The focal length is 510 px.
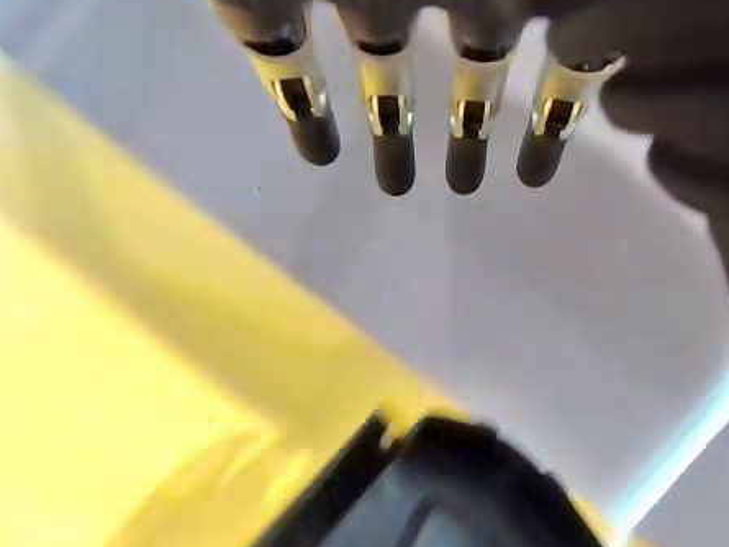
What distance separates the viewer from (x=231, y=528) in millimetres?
163

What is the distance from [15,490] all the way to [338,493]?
0.088m

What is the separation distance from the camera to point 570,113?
0.175 meters

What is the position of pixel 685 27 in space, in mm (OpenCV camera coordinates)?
(42, -32, 66)

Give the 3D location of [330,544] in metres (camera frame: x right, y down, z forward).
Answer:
(-0.010, 0.073, 0.131)

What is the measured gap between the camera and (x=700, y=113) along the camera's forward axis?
0.062 metres

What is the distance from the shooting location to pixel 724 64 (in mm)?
68

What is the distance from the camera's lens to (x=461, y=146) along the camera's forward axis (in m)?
0.202

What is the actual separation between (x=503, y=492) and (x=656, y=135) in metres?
0.144

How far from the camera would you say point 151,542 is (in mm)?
147

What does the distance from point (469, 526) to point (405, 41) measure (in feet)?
0.472

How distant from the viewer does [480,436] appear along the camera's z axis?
0.186 metres

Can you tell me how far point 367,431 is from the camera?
193 mm

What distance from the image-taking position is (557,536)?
6.62 inches

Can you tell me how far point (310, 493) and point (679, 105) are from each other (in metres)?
0.134

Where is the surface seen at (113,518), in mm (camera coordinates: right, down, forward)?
(-72, 71, 150)
